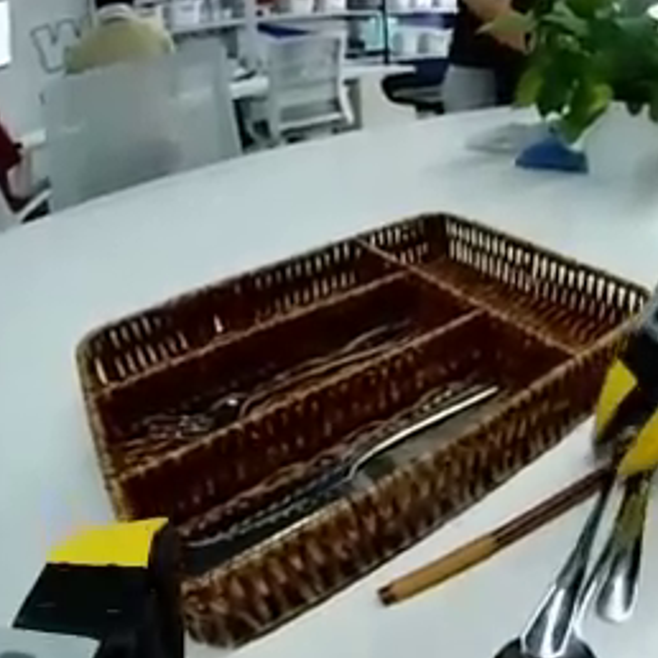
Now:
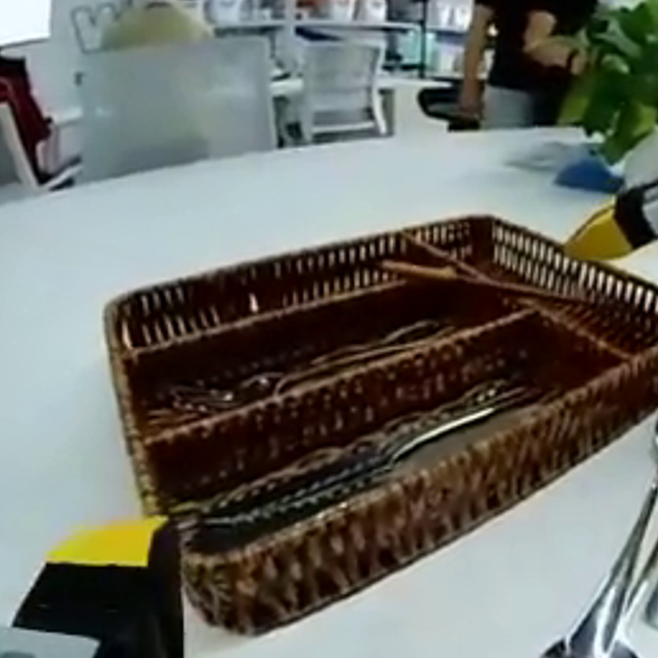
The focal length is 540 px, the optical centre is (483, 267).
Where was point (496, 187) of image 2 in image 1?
[451, 179]
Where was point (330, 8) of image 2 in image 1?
[290, 2]
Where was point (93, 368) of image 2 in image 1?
[69, 409]
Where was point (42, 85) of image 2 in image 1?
[7, 111]
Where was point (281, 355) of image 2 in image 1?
[246, 375]
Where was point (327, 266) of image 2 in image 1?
[285, 281]
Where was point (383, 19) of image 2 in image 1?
[344, 8]
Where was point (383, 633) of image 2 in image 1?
[350, 639]
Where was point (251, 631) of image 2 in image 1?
[231, 644]
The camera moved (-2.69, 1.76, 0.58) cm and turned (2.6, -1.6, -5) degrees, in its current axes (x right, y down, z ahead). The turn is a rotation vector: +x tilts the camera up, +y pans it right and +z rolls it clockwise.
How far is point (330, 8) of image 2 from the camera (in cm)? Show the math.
Same point in image 1: (290, 2)
Lens distortion: too large to triangulate
Depth by eye: about 401.8 cm
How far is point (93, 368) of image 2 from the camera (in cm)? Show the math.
Same point in image 1: (69, 409)
Lens distortion: too large to triangulate
Depth by eye: about 31.6 cm
